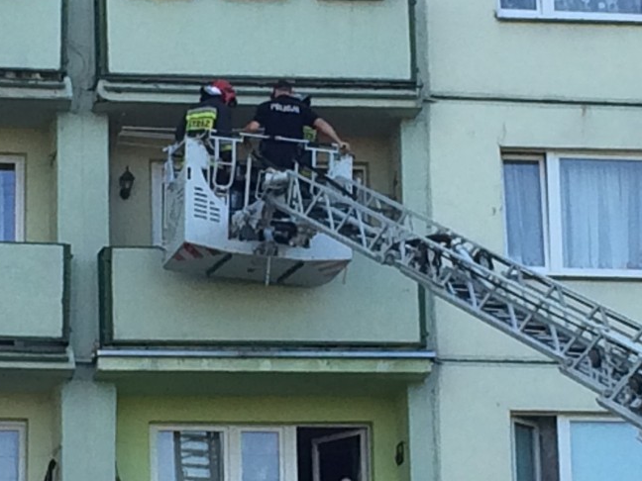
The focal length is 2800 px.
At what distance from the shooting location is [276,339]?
3077cm

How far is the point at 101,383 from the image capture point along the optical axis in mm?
30609

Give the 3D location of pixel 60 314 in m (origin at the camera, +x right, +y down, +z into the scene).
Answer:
(-2.81, 0.80, 30.32)

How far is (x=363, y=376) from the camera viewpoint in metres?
30.9

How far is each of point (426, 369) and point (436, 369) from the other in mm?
321

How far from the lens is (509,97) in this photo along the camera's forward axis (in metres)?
32.1

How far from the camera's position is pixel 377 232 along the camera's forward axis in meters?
28.4

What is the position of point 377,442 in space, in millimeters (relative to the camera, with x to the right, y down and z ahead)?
(643, 2285, 31601)

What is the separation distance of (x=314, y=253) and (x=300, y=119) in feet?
4.79

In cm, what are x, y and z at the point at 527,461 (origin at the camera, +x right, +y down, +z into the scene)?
(231, 248, 3138)

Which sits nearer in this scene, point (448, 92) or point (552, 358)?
point (552, 358)

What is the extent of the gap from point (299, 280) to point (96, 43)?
11.7ft

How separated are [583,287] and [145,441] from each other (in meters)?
5.23

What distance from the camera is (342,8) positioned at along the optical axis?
3182cm

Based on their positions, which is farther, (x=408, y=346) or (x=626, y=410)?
(x=408, y=346)

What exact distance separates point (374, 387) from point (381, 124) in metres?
3.08

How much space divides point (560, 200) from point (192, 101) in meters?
4.39

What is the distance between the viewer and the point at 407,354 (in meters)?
30.8

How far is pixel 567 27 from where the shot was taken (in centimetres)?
3255

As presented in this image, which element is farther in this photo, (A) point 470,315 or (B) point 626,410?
(A) point 470,315

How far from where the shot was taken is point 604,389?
26190 mm
